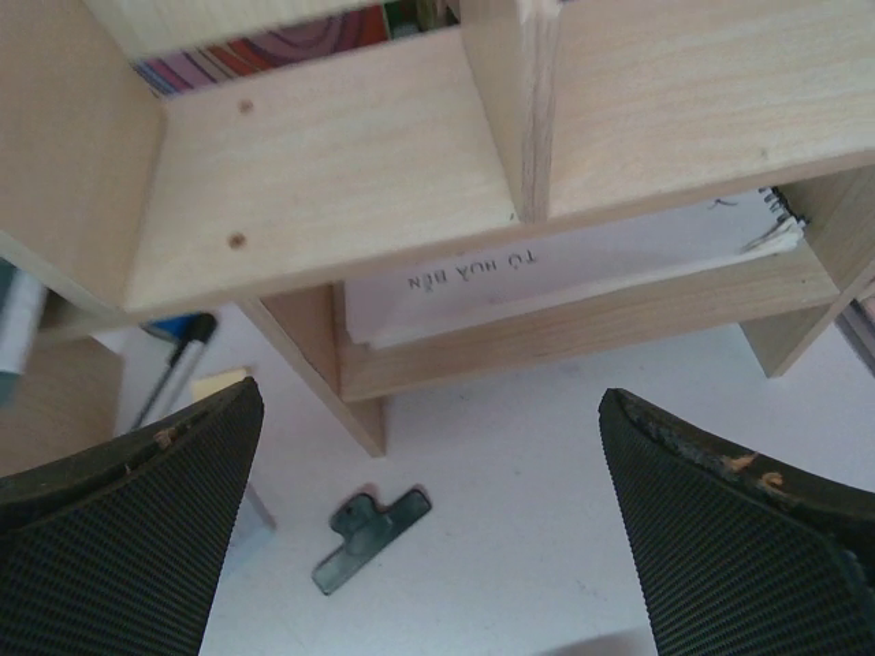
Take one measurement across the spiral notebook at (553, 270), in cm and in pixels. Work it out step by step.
Actual size ≈ 28.4 cm
Opposite edges: (346, 318), (793, 216)
Size in the image = √((793 − 346)² + (318 − 216)²) = 458 px
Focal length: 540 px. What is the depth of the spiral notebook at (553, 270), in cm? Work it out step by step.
Depth = focal length × actual size / size in the image = 540 × 28.4 / 458 = 33.5 cm
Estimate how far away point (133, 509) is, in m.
0.09
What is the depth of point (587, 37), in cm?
27.6
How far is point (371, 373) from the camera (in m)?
0.34
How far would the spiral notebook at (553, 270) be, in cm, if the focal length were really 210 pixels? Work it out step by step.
Depth = focal length × actual size / size in the image = 210 × 28.4 / 458 = 13.0 cm
